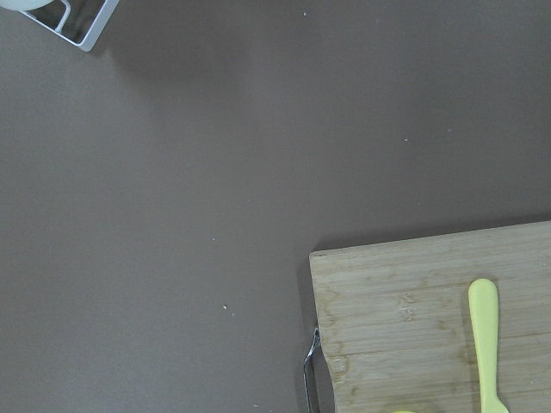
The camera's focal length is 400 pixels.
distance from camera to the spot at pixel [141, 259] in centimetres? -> 34.8
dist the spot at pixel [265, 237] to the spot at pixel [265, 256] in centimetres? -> 1.7
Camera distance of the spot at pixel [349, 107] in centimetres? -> 33.2
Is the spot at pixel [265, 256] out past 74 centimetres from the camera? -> No
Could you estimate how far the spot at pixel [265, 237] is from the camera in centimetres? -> 34.0
